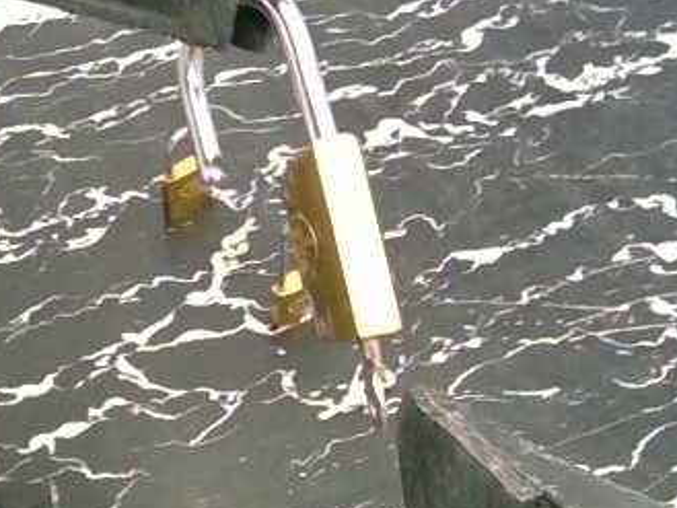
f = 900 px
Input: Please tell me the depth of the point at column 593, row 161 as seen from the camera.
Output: 24.0 inches.
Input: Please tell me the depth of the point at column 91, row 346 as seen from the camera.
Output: 18.4 inches.
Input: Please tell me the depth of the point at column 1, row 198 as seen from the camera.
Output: 21.6 inches.
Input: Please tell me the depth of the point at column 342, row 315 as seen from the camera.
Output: 6.9 inches.
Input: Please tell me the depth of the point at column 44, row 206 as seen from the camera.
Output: 21.5 inches.
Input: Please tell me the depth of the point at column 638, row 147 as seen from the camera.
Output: 24.6 inches.
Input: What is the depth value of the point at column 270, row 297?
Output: 19.8 inches.
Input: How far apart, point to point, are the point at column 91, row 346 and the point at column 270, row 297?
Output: 4.1 inches.
